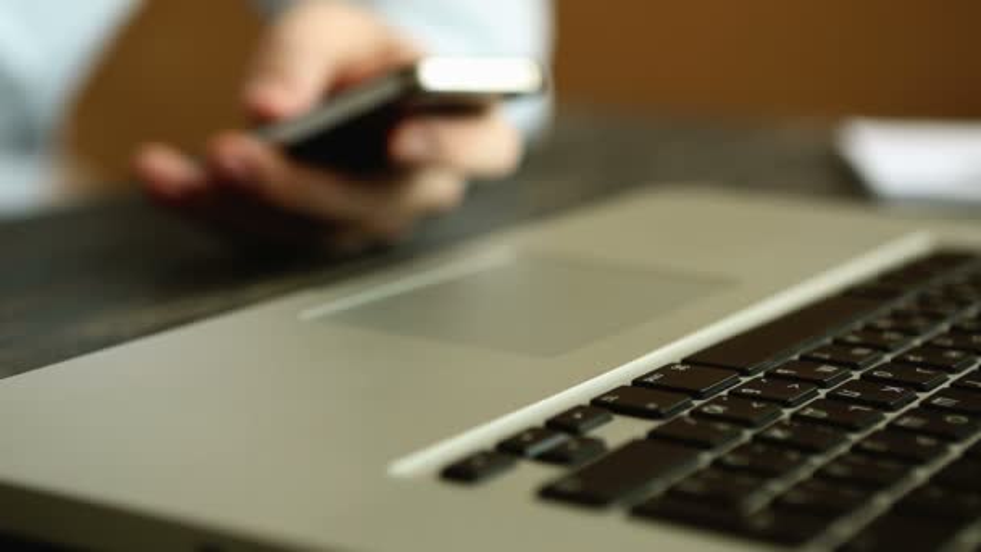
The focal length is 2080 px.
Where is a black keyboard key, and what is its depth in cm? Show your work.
Position in the image: (784, 334)
Opposite edges: (686, 360), (878, 301)
Apparent span = √((878 - 686)² + (360 - 301)²) = 201 px
Physical span ≈ 5.5 cm
Distance = focal length × physical span / apparent span = 2080 × 5.5 / 201 = 56.9 cm
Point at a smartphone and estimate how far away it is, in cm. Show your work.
Position in the image: (396, 102)
Opposite edges: (276, 144), (538, 63)
Apparent span = √((538 - 276)² + (144 - 63)²) = 274 px
Physical span ≈ 9.2 cm
Distance = focal length × physical span / apparent span = 2080 × 9.2 / 274 = 69.8 cm
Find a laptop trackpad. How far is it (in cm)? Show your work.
Position in the image: (523, 302)
Opposite edges: (320, 318), (723, 283)
Apparent span = √((723 - 320)² + (318 - 283)²) = 405 px
Physical span ≈ 12.1 cm
Distance = focal length × physical span / apparent span = 2080 × 12.1 / 405 = 62.1 cm
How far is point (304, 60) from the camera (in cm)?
78.3
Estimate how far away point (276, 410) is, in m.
0.513
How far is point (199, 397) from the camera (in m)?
0.525
